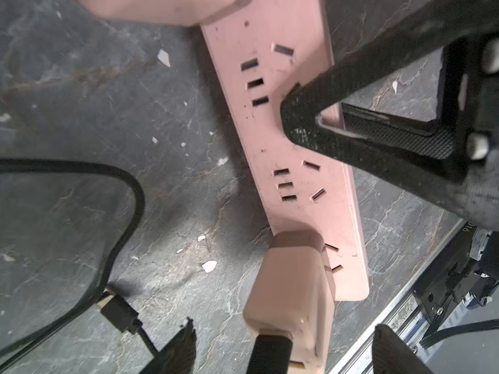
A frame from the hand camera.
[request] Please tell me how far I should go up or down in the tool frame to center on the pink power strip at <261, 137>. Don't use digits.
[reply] six centimetres up
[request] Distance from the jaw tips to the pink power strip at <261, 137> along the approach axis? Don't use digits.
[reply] four centimetres
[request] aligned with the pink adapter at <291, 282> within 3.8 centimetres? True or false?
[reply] true
